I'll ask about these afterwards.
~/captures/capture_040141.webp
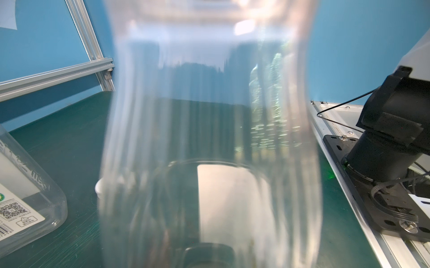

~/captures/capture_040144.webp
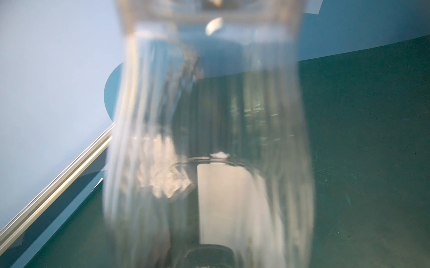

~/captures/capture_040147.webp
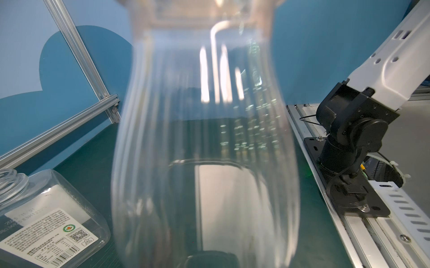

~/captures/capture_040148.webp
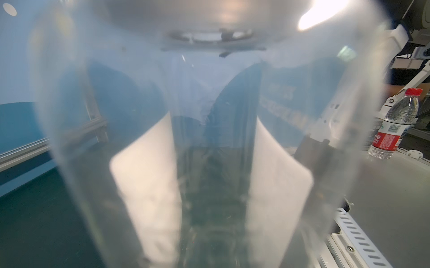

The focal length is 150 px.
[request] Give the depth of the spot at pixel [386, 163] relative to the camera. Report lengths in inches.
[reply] 21.0 inches
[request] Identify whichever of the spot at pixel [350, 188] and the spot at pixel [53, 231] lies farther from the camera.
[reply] the spot at pixel [350, 188]
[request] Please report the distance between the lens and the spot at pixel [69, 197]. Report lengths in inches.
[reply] 13.9 inches
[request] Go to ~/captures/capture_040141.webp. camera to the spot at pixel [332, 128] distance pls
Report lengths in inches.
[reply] 13.8 inches
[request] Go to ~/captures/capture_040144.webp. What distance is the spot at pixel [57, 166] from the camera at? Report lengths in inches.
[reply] 15.4 inches
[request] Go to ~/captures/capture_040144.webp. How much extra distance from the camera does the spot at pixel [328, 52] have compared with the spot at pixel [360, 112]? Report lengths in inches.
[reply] 5.6 inches
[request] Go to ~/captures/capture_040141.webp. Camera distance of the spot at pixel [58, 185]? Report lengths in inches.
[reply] 9.0 inches
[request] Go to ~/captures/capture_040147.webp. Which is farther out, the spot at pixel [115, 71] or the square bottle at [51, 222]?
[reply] the spot at pixel [115, 71]
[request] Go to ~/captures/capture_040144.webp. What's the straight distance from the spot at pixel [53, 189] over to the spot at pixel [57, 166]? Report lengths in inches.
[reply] 2.2 inches
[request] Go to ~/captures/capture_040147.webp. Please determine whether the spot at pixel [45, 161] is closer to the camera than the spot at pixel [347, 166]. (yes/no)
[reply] no
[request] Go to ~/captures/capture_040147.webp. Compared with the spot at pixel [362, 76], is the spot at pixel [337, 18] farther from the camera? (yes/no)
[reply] yes
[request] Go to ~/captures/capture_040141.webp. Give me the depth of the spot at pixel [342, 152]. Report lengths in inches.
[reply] 10.9 inches
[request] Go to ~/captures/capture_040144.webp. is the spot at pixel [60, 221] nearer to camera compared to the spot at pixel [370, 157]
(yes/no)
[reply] no
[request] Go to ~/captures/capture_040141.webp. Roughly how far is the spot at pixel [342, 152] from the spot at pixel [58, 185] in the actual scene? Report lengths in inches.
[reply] 18.9 inches
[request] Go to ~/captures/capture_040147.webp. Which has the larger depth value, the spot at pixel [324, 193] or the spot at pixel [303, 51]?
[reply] the spot at pixel [303, 51]
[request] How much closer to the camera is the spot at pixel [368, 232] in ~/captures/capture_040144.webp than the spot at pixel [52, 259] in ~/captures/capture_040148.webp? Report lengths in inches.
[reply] 2.9 inches
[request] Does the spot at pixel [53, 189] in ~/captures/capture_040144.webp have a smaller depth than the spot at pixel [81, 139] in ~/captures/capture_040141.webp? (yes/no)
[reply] no
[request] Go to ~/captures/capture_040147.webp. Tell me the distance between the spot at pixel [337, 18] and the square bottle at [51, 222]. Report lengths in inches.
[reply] 26.7 inches
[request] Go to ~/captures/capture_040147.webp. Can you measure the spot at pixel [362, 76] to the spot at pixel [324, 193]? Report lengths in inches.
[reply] 7.1 inches
